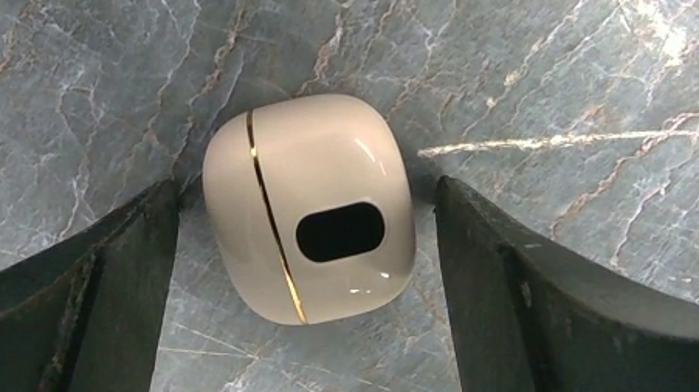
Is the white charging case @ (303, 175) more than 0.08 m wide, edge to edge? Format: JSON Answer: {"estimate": false}
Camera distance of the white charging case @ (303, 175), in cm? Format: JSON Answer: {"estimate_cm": 12.6}
